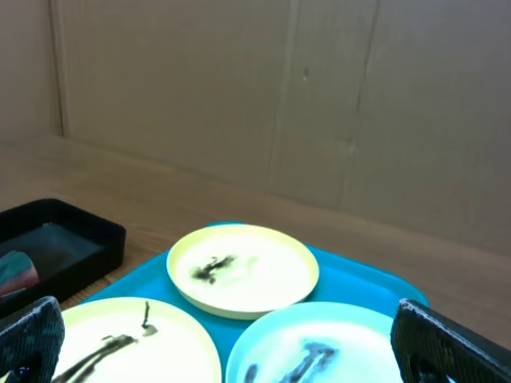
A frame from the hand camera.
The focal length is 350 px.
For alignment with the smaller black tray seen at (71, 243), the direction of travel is left.
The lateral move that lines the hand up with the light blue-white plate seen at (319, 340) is 9 centimeters right.
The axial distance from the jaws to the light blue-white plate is 17 centimeters.
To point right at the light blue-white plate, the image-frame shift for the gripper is down.
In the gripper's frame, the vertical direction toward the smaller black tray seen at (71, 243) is down.
